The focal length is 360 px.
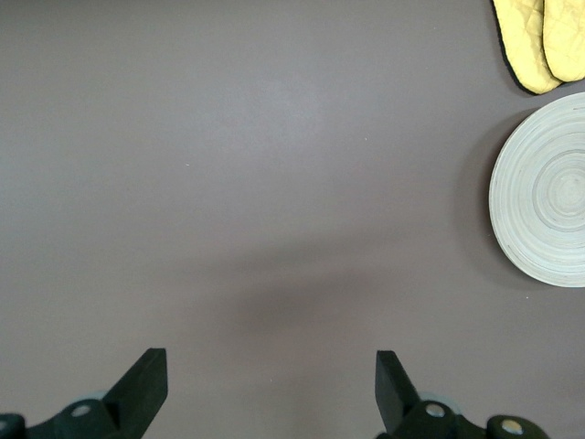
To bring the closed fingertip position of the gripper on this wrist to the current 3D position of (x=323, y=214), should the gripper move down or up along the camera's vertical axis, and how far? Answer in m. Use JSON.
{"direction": "up", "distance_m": 0.077}

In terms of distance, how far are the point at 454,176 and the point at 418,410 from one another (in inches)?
20.54

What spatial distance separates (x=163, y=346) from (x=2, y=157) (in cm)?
38.8

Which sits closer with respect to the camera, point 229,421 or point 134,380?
point 134,380

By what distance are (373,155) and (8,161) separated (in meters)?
0.57

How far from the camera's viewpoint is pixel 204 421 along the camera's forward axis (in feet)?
2.02

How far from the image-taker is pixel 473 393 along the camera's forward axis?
2.027ft

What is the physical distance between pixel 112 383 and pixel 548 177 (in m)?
0.79

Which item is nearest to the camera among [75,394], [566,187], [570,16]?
[570,16]

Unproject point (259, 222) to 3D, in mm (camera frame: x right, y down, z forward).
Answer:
(-57, -1, 563)

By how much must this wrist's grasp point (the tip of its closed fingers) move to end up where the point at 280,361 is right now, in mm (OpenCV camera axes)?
(-15, 173, 437)

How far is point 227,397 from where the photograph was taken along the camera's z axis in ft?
2.00

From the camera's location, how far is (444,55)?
1.750 feet

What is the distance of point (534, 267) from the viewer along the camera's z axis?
564 mm

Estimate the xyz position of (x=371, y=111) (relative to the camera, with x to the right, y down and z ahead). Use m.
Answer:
(0.117, -0.173, 0.543)

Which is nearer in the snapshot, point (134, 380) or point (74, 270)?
point (134, 380)

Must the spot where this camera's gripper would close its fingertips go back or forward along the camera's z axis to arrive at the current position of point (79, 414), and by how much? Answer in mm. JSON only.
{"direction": "back", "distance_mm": 63}

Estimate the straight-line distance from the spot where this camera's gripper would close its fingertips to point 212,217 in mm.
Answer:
421

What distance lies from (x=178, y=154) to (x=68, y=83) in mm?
193

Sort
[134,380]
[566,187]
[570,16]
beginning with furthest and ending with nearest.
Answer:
1. [566,187]
2. [570,16]
3. [134,380]

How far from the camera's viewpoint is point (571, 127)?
21.07 inches

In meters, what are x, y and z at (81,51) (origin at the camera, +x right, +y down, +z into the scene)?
(-0.318, -0.255, 0.522)

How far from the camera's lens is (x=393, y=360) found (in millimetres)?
138

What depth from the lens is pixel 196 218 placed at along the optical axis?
0.56 meters

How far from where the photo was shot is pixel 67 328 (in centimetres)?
58.6

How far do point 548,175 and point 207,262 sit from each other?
1.831 feet
